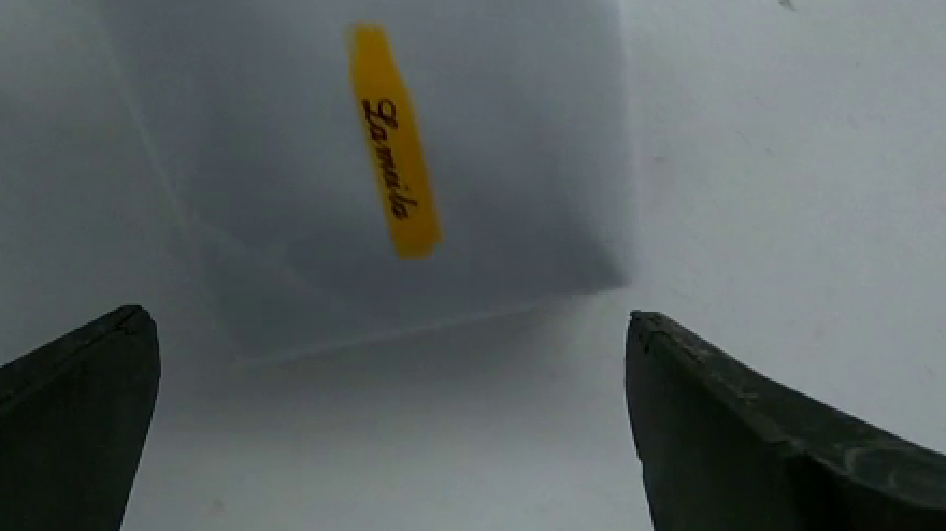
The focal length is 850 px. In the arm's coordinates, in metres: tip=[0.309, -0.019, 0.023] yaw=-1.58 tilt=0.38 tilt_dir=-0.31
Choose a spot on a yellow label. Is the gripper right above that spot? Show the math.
Yellow label: pixel (379, 87)
Spot straight below the gripper: (386, 314)
Error right in the picture ≈ 0.000 m
Error up in the picture ≈ 0.043 m
Picture right, in the arm's axes = (cos(yaw), sin(yaw)) = (cos(-1.58), sin(-1.58)) = (-0.009, -1.000)
Picture up, in the arm's axes = (-sin(yaw), cos(yaw)) = (1.000, -0.009)
Move = error right × picture right + error up × picture up = 0.000 × (-0.009, -1.000) + 0.043 × (1.000, -0.009) = (0.043, 0.000) m
Goal = tip + move = (0.309, -0.019) + (0.043, 0.000) = (0.352, -0.019) m
Distance to move = √(0.043² + 0.000²) = 0.043 m
Lined up (within 0.02 m)? 0.043 ≥ 0.02, so no
